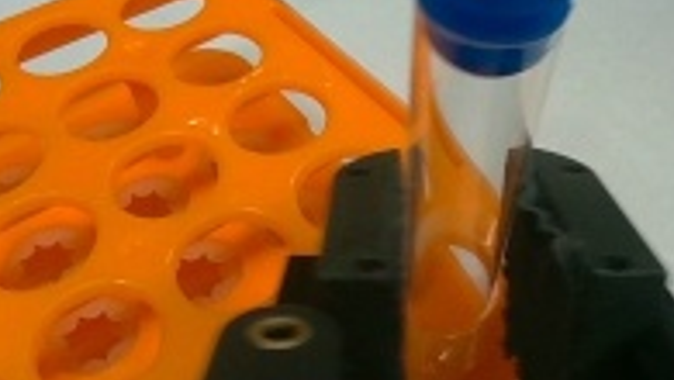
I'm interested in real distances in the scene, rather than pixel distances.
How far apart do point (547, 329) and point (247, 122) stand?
77 millimetres

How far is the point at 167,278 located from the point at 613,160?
124 mm

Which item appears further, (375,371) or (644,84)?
(644,84)

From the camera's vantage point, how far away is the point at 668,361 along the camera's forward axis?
6.7 cm

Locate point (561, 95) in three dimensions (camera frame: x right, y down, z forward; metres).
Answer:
(0.063, -0.027, 0.206)

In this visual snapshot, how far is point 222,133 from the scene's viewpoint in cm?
13.5

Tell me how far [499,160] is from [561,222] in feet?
0.053

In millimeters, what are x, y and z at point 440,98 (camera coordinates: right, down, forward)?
(9, -8, 65)

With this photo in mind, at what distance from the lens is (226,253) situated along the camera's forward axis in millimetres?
122

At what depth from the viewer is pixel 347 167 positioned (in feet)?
0.335

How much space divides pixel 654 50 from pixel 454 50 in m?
0.182

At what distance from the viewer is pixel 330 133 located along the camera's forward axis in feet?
0.435

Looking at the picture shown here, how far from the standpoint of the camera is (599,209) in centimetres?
8.4

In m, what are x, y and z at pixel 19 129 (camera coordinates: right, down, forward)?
(-0.057, -0.011, 0.139)

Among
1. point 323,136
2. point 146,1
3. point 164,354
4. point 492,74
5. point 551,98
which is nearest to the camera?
point 492,74

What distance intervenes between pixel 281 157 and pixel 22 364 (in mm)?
51

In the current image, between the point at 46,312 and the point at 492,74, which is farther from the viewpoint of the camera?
the point at 46,312

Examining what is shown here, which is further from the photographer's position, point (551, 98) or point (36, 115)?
point (551, 98)

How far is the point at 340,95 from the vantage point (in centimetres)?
13.8

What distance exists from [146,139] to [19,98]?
2.8 centimetres

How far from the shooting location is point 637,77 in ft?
0.686

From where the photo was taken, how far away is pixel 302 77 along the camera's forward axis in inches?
5.61

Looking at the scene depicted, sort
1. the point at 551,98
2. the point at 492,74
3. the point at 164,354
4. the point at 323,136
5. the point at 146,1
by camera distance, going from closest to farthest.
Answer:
1. the point at 492,74
2. the point at 164,354
3. the point at 323,136
4. the point at 146,1
5. the point at 551,98
